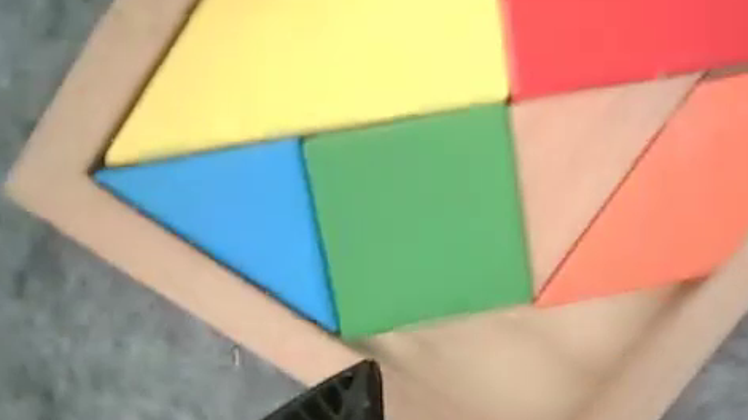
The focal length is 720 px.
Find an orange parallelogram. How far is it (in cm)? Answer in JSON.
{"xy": [707, 174], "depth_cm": 13.0}
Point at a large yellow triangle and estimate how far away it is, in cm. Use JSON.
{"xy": [341, 31], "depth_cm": 11.9}
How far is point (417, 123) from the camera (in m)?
0.123
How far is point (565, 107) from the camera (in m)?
0.125
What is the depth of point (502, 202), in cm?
12.8
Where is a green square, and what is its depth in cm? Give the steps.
Position in the image: (419, 215)
Edge pixels: (320, 238), (521, 202)
Span in the image = √((521 − 320)² + (238 − 202)²) = 204 px
Real span ≈ 3.6 cm
Depth = focal length × real span / span in the image = 720 × 3.6 / 204 = 12.7 cm
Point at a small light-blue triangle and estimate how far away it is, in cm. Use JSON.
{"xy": [237, 206], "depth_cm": 12.4}
